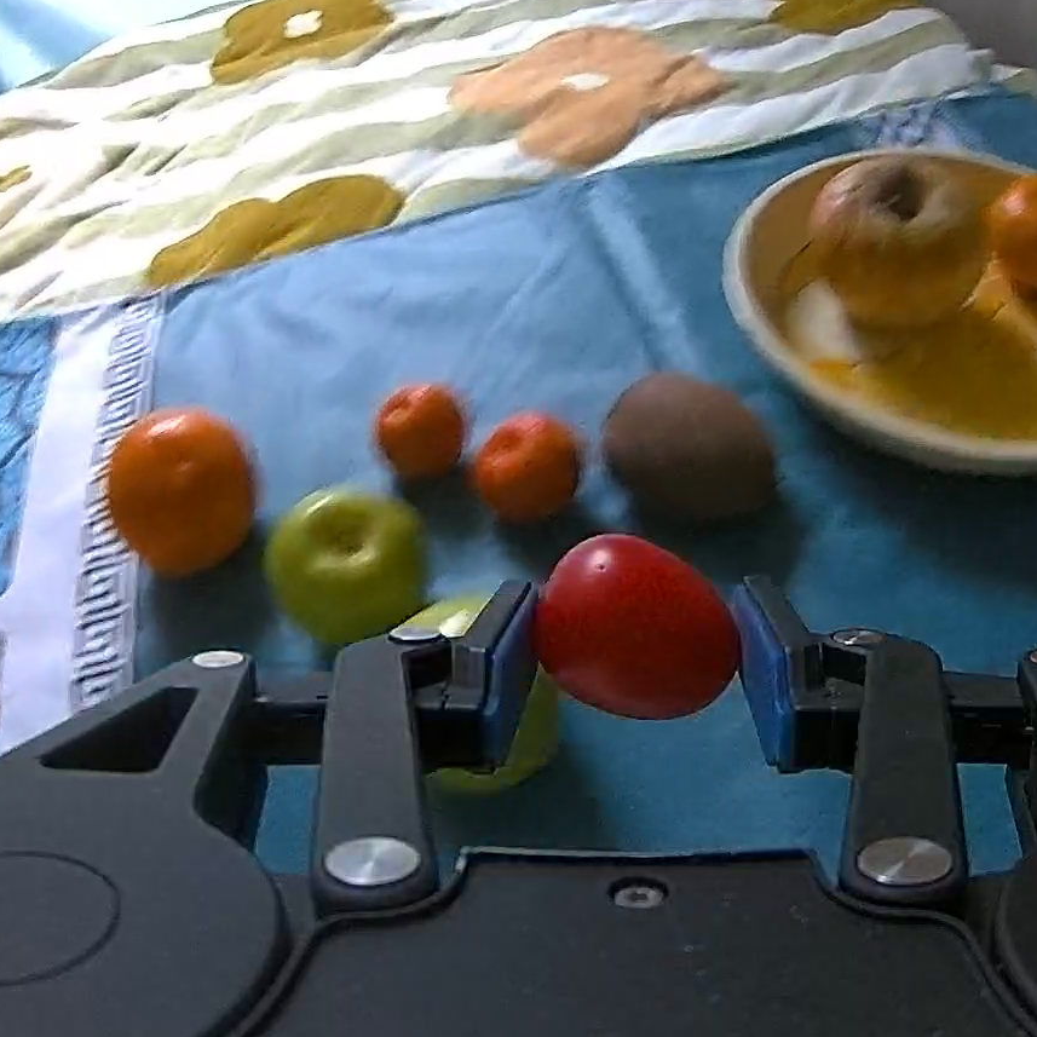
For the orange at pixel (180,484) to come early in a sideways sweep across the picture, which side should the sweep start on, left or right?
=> left
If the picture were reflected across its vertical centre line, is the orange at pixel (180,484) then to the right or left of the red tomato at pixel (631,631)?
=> right
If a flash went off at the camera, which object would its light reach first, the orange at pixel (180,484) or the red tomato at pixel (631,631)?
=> the red tomato
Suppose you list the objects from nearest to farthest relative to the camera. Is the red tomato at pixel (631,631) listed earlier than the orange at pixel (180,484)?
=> yes
